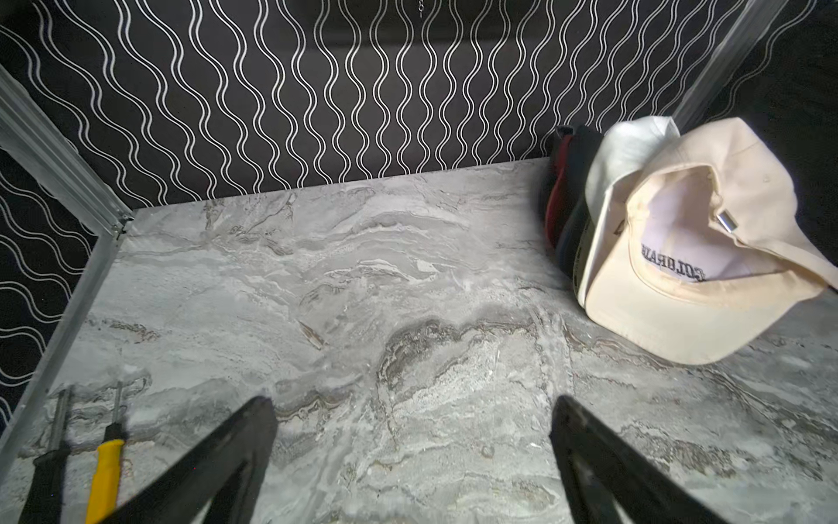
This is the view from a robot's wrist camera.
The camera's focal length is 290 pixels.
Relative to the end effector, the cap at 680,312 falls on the right.
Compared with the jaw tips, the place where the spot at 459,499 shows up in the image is lower.
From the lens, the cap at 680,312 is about 34.6 cm away.
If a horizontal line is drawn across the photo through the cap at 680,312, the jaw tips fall below it.
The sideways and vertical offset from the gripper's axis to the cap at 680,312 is 31.7 cm to the right and 13.2 cm down.
